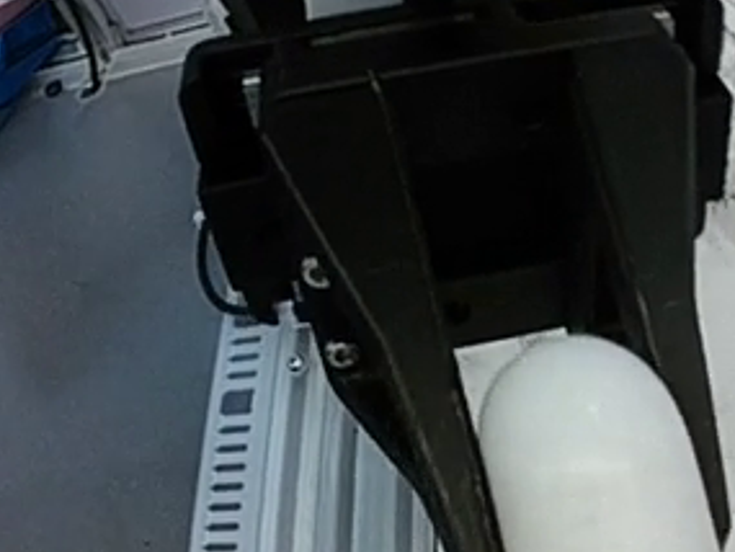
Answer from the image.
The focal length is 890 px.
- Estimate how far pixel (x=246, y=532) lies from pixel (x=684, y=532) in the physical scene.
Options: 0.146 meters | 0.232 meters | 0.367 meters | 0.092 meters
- 0.367 meters
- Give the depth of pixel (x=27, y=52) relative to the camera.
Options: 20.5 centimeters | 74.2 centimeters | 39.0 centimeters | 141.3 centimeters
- 74.2 centimeters
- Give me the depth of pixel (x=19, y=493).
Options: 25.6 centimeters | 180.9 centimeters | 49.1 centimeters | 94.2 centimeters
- 49.1 centimeters
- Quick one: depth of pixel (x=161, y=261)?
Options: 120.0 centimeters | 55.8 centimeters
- 55.8 centimeters
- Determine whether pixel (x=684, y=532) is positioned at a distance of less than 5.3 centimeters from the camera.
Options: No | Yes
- No
